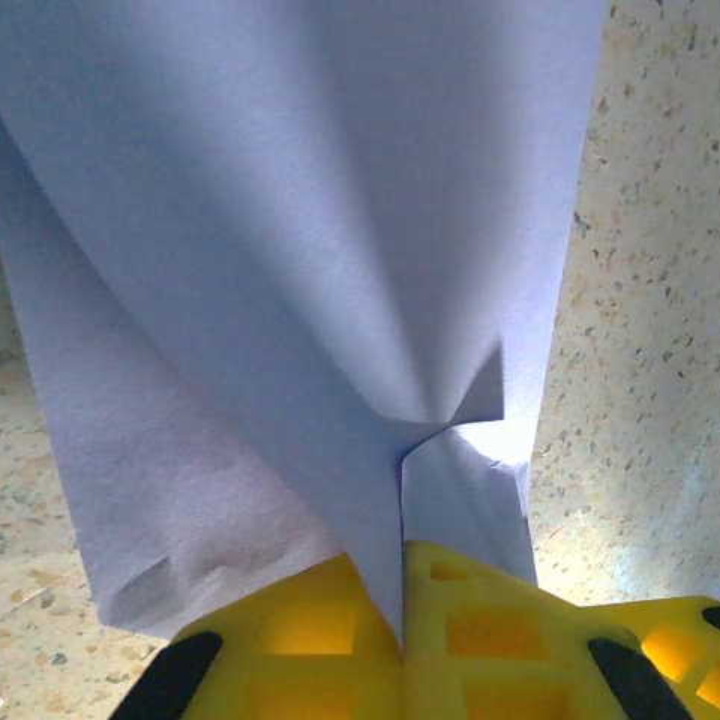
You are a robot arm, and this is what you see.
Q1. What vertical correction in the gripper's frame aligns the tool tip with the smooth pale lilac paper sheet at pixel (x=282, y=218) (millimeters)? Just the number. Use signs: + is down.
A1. -53

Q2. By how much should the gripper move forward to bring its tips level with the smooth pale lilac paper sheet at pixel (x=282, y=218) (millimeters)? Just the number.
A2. 17

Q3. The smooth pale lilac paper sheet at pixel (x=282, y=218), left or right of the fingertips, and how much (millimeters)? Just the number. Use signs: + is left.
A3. +18

